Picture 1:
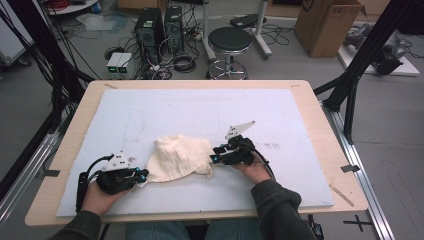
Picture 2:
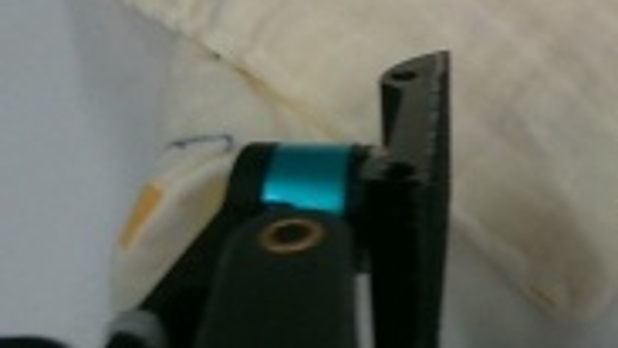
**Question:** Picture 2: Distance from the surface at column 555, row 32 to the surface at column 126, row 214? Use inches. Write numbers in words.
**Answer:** Four inches

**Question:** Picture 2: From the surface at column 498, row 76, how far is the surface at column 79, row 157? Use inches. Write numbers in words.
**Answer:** Four inches

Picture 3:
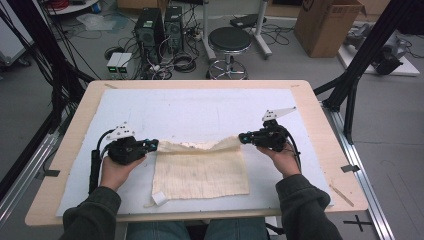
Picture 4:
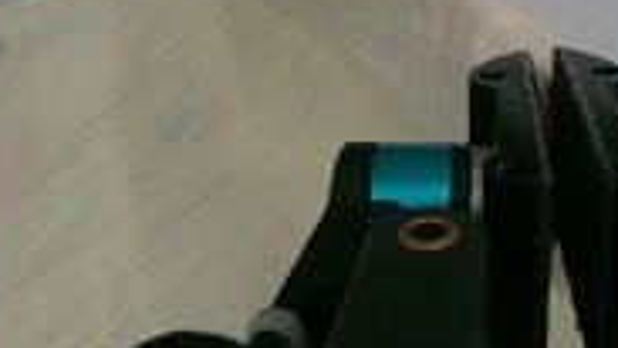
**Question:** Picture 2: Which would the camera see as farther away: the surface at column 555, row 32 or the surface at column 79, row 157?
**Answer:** The surface at column 79, row 157

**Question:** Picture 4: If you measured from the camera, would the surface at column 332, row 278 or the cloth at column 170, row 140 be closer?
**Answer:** The surface at column 332, row 278

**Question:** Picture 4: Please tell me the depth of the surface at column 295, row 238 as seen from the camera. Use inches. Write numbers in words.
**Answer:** Nine inches

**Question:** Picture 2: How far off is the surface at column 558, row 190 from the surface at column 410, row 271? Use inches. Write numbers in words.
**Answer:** Three inches

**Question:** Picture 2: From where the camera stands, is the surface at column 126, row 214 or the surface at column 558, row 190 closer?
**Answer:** The surface at column 558, row 190

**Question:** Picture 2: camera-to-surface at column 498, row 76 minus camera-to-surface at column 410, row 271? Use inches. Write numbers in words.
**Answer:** Three inches

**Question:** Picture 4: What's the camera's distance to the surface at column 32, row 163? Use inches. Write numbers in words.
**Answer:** Eleven inches

